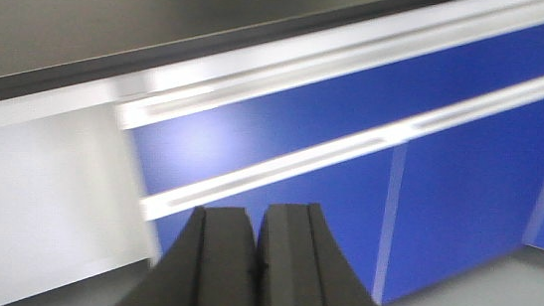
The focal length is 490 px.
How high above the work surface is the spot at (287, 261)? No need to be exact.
~15 centimeters
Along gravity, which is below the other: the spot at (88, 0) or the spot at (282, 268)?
the spot at (88, 0)
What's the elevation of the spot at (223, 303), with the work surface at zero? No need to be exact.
~15 centimeters
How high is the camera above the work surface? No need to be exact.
~23 centimeters
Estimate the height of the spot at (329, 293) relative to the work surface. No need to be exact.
~15 centimeters
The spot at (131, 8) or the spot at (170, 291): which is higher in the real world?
the spot at (170, 291)
